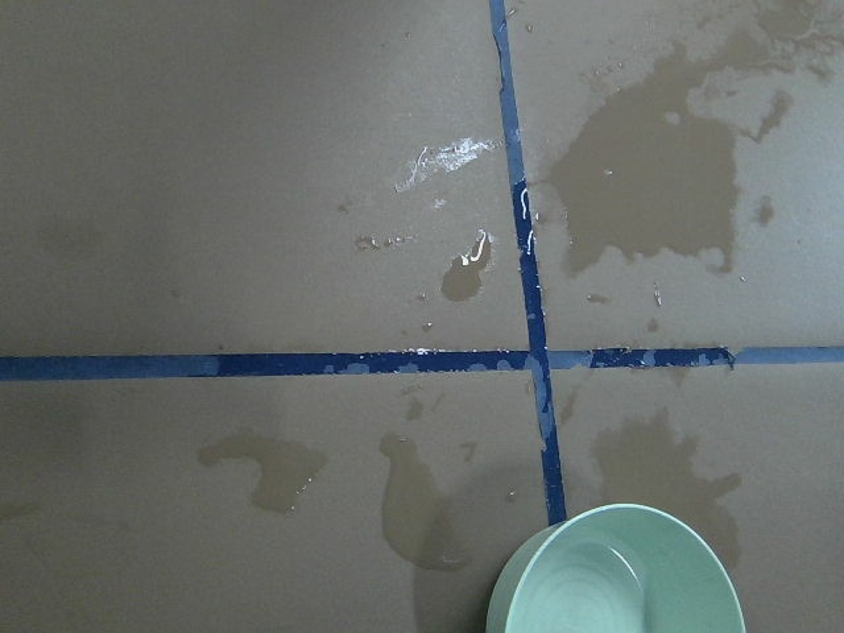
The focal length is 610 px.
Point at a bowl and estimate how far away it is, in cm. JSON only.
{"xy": [623, 567], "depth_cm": 30.2}
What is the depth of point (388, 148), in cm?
32.1
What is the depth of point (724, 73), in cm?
41.0
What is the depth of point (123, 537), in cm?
24.6
